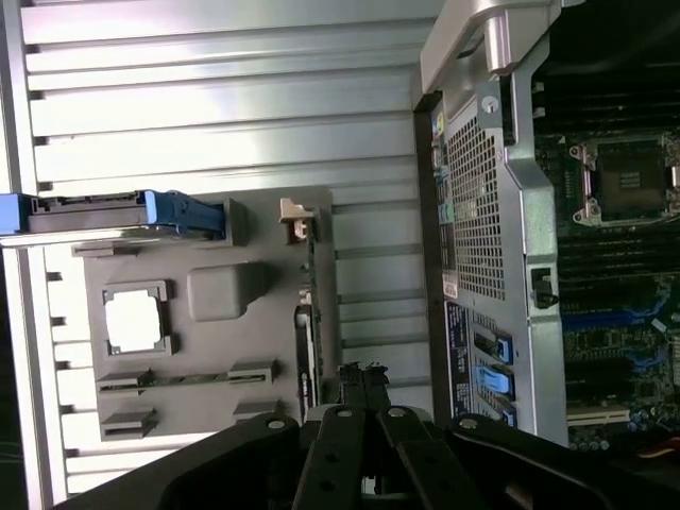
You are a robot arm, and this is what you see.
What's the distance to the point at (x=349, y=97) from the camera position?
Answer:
About 365 mm
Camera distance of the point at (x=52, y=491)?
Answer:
About 374 mm
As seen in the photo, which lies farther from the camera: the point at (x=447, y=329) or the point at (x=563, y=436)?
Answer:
The point at (x=447, y=329)
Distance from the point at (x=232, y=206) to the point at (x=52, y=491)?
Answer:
About 309 mm
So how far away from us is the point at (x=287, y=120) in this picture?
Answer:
About 365 mm
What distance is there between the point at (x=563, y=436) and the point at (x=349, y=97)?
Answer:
About 298 mm
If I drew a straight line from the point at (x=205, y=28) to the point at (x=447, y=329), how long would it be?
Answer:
About 336 mm
